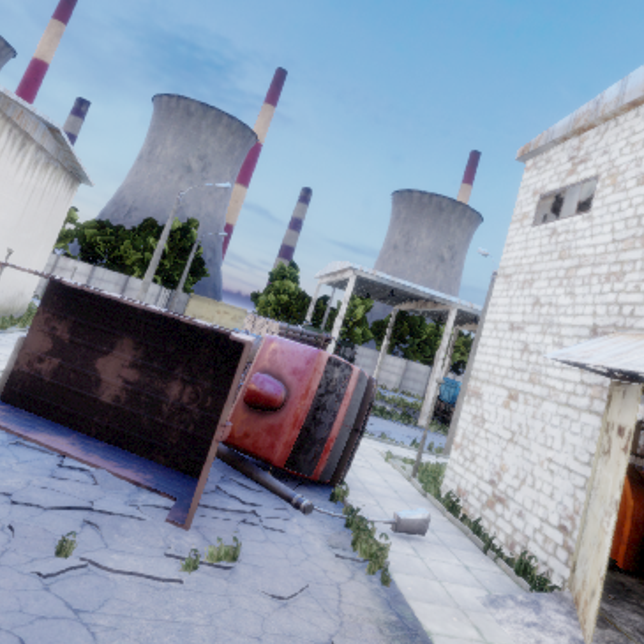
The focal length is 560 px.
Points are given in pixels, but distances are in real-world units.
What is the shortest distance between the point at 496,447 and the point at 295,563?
698 cm

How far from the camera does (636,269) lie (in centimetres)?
1102

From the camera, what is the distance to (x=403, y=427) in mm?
32580

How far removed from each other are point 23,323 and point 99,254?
87.9 feet

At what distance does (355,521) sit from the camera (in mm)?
12378

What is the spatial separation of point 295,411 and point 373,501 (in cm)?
333

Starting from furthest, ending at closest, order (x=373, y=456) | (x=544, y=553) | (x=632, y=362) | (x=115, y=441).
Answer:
(x=373, y=456), (x=115, y=441), (x=544, y=553), (x=632, y=362)

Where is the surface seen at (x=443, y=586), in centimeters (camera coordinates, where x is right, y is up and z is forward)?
(225, -463, 1057)

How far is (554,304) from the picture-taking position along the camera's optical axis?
1372cm

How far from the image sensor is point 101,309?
13863 mm

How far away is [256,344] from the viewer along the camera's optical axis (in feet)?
57.7

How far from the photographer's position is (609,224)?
12259mm

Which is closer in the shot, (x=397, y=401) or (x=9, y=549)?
(x=9, y=549)

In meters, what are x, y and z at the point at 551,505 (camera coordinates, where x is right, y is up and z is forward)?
(4.90, -3.83, 12.00)

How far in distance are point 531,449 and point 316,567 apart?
600 centimetres

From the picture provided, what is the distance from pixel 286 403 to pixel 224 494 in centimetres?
243

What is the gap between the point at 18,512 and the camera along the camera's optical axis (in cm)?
919

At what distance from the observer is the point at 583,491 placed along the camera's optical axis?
1112 cm

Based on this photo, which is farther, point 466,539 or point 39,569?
point 466,539

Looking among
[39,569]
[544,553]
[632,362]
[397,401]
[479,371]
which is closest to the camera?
[39,569]

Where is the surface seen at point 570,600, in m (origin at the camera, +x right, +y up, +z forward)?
(4.55, -4.97, 10.44)

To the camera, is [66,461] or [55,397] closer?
[66,461]

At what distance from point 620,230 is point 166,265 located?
45996 mm
